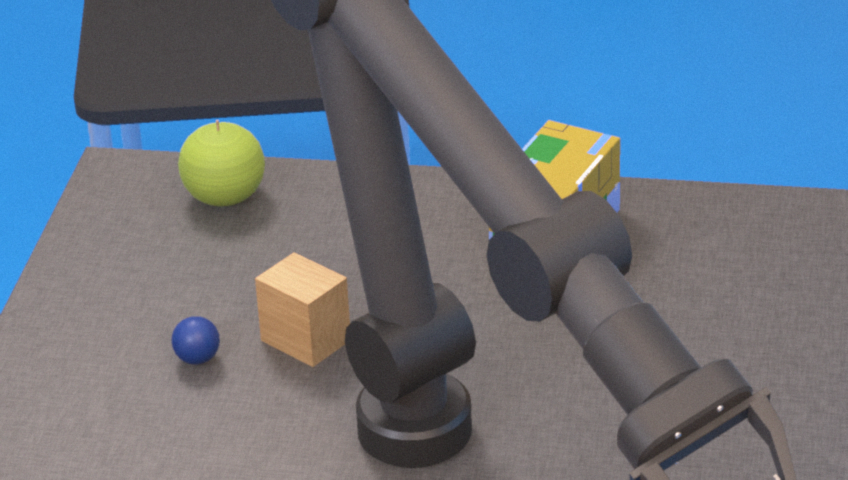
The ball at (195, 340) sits 1.96 metres from the camera.
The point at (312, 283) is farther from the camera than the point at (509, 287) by 0.29 metres.
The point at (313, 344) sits 1.96 metres from the camera.
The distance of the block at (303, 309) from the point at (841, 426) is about 0.44 metres.
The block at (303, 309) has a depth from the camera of 1.95 metres.
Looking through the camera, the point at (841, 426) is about 1.89 metres away.
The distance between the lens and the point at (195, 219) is 2.16 metres.
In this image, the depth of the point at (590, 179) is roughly 2.06 metres.
